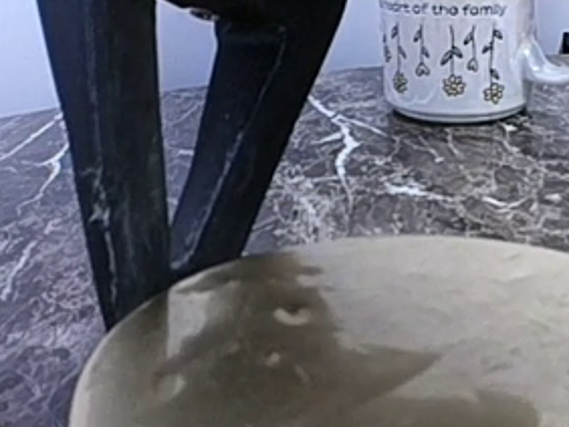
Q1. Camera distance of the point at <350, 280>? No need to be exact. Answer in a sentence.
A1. From where the picture was taken, the point at <350, 280> is about 4 in away.

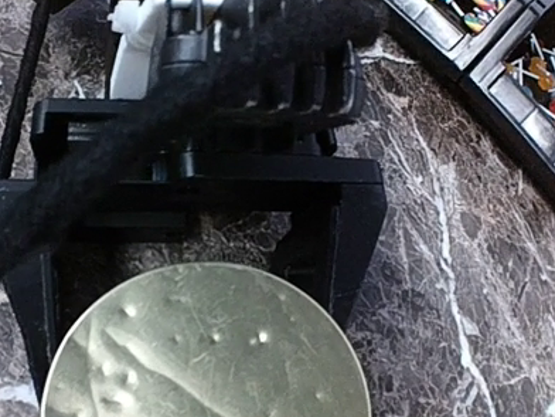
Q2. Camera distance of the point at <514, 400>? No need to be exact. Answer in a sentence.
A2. From where the picture was taken, the point at <514, 400> is about 9 in away.

